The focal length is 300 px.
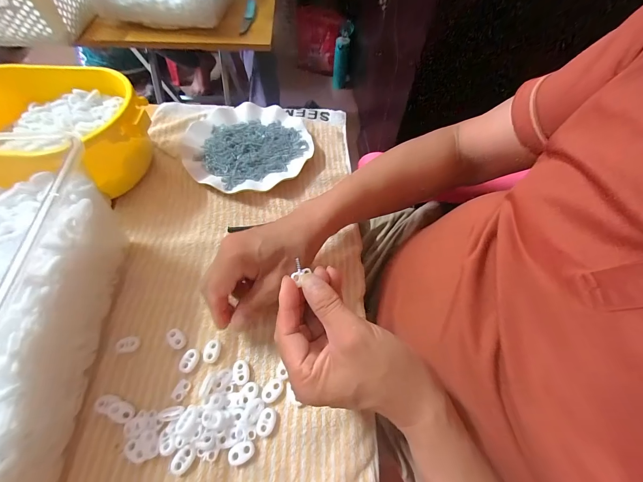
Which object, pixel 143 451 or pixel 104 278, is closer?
pixel 143 451

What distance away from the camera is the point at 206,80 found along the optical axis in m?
1.31

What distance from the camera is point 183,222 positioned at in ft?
1.26

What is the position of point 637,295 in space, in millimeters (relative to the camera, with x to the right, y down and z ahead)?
(179, 31, 169)

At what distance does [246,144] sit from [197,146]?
0.07 m

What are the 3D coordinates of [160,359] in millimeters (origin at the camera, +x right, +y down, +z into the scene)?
(-161, 118, 297)

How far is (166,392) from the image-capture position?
28.1 centimetres

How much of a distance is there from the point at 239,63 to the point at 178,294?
3.668 ft

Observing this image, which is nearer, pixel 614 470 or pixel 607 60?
pixel 614 470

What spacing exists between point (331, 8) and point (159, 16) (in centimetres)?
89.2

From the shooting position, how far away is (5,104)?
1.286 ft

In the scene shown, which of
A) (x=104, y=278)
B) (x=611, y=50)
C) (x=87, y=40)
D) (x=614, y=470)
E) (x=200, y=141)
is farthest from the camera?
(x=87, y=40)

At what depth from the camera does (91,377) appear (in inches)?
10.95

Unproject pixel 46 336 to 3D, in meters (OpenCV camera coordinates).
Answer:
(-0.208, 0.072, 0.225)

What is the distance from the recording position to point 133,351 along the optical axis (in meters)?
0.30

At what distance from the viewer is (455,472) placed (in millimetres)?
192

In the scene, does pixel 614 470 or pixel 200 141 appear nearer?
pixel 614 470

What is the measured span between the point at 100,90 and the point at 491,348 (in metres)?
0.54

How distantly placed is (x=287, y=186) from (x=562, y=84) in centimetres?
30.9

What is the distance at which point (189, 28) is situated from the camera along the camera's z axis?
26.25 inches

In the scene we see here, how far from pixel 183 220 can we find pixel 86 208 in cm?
12.0

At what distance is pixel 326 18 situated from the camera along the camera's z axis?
1.30m

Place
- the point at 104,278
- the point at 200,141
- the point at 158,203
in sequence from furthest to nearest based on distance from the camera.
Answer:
1. the point at 200,141
2. the point at 158,203
3. the point at 104,278
